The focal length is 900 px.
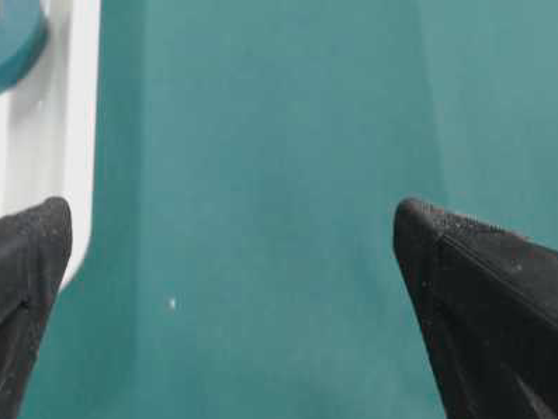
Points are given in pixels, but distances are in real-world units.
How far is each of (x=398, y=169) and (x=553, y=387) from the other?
25.2 centimetres

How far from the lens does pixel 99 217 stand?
335mm

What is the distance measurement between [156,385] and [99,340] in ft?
0.09

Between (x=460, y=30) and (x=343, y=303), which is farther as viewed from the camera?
(x=460, y=30)

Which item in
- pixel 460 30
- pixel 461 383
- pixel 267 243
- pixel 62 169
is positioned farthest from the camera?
pixel 460 30

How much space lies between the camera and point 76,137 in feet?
0.99

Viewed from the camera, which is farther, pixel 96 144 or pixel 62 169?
pixel 96 144

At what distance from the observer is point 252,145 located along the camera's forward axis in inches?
13.86

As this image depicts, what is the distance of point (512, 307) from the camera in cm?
11.3

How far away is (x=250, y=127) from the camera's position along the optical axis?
0.36 meters

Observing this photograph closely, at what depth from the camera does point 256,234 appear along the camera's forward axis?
33.6 cm

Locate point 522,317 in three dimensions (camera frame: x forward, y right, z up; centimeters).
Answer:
(11.0, 2.9, -1.3)

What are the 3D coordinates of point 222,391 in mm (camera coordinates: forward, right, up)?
(311, -19, -63)

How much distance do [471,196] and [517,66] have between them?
64 mm

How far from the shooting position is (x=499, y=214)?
34.6 cm

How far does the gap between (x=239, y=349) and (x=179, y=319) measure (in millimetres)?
24

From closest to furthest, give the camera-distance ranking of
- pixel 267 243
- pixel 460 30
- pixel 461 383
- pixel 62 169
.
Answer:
pixel 461 383 → pixel 62 169 → pixel 267 243 → pixel 460 30

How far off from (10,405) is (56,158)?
0.19 meters

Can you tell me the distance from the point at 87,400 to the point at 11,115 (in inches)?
4.68

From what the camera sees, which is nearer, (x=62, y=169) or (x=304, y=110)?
(x=62, y=169)

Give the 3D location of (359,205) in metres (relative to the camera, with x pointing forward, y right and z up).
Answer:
(0.344, 0.030, 0.001)

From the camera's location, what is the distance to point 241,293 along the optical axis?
326mm

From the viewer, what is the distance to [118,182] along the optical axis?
34.2 cm
